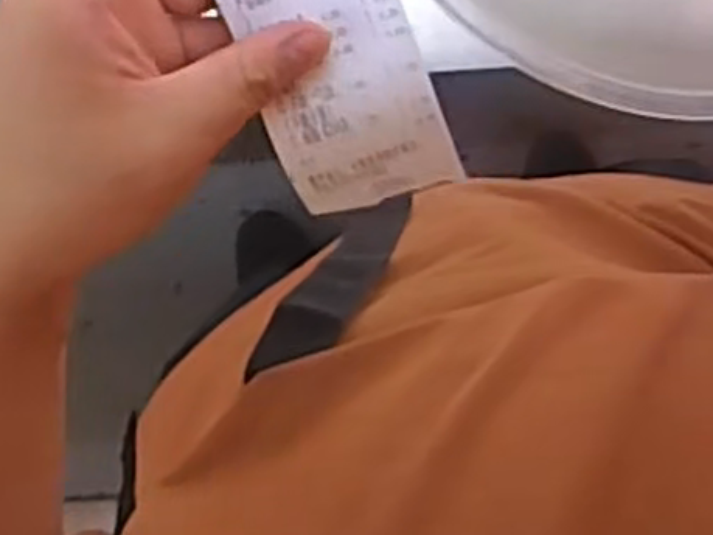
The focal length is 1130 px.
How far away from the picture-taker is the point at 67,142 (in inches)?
12.96

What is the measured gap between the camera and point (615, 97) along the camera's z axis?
396mm

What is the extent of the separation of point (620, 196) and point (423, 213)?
0.113 m

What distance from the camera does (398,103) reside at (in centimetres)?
36.8

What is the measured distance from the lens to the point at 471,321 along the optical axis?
43.2 centimetres

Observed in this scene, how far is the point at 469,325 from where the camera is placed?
0.429 meters

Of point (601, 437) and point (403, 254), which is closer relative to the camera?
point (601, 437)

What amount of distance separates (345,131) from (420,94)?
0.027 m

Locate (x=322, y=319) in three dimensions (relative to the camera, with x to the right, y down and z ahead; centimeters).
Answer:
(-1.4, 2.2, 49.7)

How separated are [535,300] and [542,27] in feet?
0.357

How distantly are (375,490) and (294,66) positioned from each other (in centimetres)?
13.8

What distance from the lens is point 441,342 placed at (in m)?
0.428

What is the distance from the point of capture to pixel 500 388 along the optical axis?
1.262ft

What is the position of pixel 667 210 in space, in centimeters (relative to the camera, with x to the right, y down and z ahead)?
(17.3, -3.1, 61.5)

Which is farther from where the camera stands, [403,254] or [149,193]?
[403,254]

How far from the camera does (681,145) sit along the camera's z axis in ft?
5.210

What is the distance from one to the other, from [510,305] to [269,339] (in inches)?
4.59

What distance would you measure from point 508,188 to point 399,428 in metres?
0.279

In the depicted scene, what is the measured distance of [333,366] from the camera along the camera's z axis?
1.476ft

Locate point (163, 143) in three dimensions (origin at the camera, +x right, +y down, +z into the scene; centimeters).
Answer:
(-5.6, -3.7, 33.8)
